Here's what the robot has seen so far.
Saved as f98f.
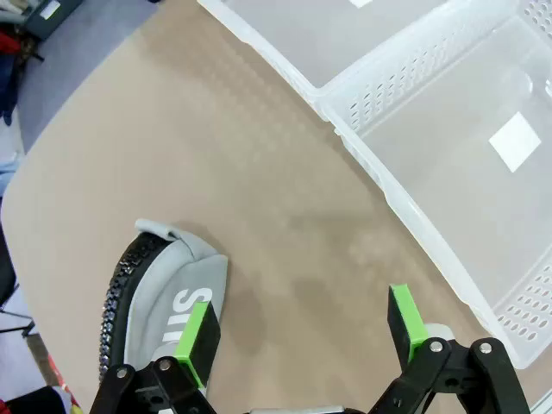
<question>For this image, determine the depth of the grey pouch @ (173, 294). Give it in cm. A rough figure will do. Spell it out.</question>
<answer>twenty centimetres</answer>
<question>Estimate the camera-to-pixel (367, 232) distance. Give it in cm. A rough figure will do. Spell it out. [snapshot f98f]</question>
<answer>twenty-four centimetres</answer>
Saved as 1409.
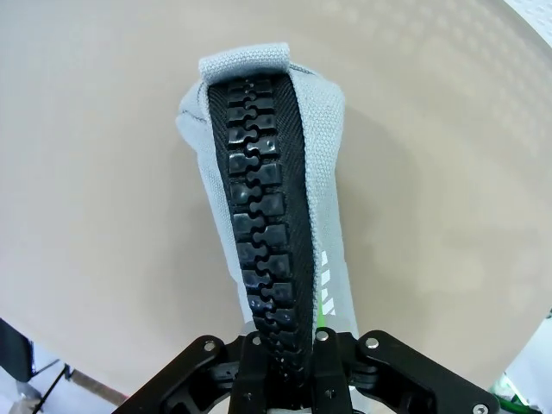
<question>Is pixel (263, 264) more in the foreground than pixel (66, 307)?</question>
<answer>yes</answer>
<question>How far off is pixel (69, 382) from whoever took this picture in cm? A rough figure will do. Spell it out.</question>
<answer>one hundred thirty centimetres</answer>
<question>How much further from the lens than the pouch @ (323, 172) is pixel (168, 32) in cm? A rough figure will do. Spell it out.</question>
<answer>six centimetres</answer>
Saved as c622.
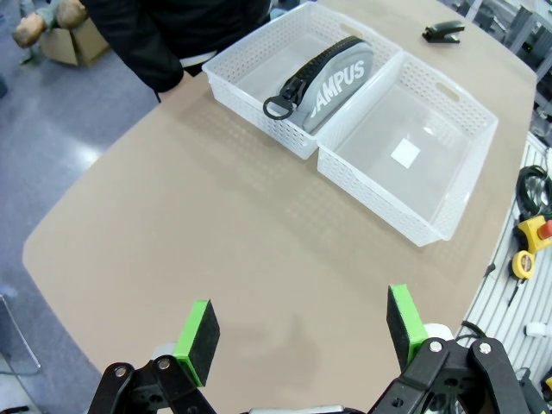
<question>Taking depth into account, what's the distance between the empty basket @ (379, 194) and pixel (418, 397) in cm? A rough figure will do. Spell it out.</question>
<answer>thirty-three centimetres</answer>
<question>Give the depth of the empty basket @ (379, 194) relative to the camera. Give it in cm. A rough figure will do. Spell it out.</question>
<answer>thirty-eight centimetres</answer>
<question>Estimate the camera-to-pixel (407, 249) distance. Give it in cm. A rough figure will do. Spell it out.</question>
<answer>forty-three centimetres</answer>
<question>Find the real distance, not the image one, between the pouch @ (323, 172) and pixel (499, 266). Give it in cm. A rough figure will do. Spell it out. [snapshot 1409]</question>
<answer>twenty centimetres</answer>
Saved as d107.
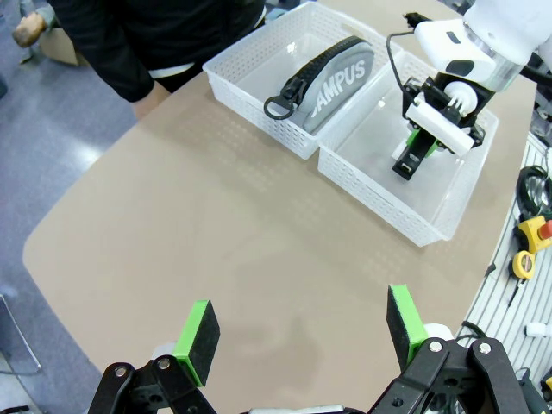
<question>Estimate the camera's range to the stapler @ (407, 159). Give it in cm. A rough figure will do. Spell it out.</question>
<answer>forty-three centimetres</answer>
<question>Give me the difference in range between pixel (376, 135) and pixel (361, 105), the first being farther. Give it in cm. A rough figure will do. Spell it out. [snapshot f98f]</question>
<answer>four centimetres</answer>
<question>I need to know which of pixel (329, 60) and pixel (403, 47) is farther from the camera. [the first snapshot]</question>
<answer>pixel (329, 60)</answer>
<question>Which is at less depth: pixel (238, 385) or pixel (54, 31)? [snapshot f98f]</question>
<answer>pixel (238, 385)</answer>
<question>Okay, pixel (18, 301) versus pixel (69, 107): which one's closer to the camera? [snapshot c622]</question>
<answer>pixel (18, 301)</answer>
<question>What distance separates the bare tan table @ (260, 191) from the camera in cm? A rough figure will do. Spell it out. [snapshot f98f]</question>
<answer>twenty-six centimetres</answer>
